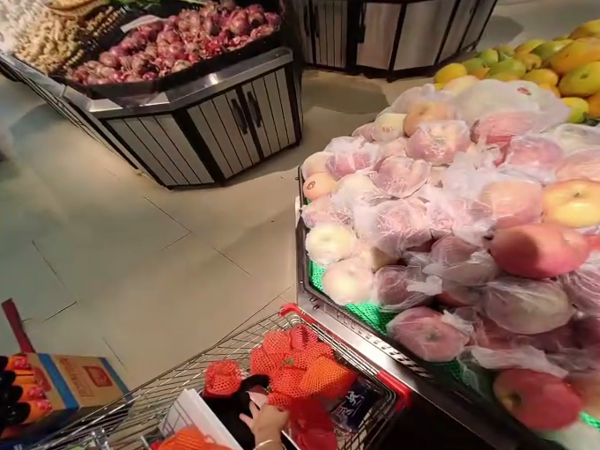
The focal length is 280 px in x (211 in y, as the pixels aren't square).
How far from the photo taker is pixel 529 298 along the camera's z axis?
0.298 metres

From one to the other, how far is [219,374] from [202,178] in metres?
1.664

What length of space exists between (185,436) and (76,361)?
3.119 feet

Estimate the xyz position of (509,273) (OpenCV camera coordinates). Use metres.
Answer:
(0.252, 0.078, 0.336)

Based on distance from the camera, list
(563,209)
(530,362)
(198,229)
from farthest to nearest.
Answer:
(198,229) > (563,209) > (530,362)

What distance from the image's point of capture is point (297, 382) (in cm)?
69.8

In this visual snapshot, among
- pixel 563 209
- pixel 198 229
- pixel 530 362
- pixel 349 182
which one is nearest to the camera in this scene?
pixel 530 362

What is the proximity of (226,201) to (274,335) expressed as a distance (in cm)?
143.2

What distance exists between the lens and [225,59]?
1.492m

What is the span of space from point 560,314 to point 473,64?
934mm

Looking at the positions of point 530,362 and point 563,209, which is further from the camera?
point 563,209

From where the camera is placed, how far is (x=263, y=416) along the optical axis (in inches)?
21.40

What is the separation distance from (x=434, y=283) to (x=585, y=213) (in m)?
0.208

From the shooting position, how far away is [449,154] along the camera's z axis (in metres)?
0.473

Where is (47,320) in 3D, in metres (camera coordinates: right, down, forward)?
(-1.509, 0.758, 1.538)

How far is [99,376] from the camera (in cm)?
112.1

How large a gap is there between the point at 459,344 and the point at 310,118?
2429mm

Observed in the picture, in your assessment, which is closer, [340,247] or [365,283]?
[365,283]

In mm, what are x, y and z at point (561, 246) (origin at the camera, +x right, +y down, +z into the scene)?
(277, 31, 302)

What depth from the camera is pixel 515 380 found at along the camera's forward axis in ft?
1.010

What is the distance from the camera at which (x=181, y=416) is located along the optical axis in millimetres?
562

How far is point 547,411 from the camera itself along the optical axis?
28.3 centimetres
